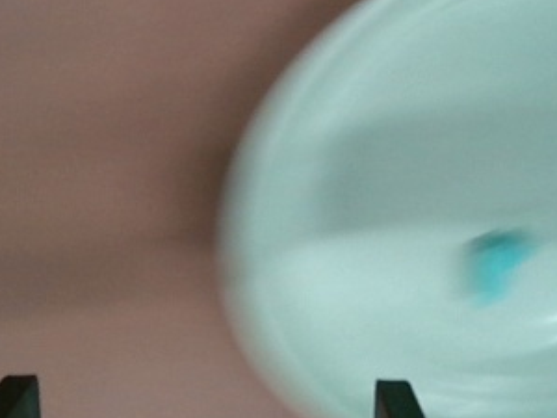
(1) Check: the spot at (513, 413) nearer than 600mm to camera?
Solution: yes
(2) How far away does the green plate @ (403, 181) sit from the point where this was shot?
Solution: About 238mm from the camera.
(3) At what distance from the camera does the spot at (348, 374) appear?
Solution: Around 272mm.
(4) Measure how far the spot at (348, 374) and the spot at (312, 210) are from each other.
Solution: The distance is about 69mm.
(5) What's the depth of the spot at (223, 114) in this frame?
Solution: 229mm from the camera.
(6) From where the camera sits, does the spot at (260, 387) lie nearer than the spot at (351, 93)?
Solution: no
